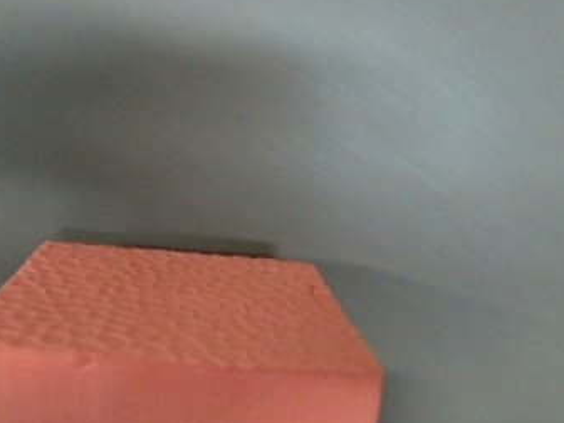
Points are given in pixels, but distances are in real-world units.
Question: What's the distance between point (69,108) and point (271,183)?
Answer: 51 mm.

Question: Does point (69,108) fall at a range of less than 200 mm from the camera? (Y/N)
Answer: Y.

Question: how far point (52,106) from point (37,185)
Answer: 19 mm.

Question: Check: point (541,64) nearer than 100 mm to camera? (Y/N)
Answer: N.

Question: What's the distance to point (52,106) from the camera position?
Answer: 148 mm.

Question: Report the depth value at point (37,185).
Answer: 150 mm.

Question: What's the distance to point (467,301) from the camera position?
Answer: 167 mm.

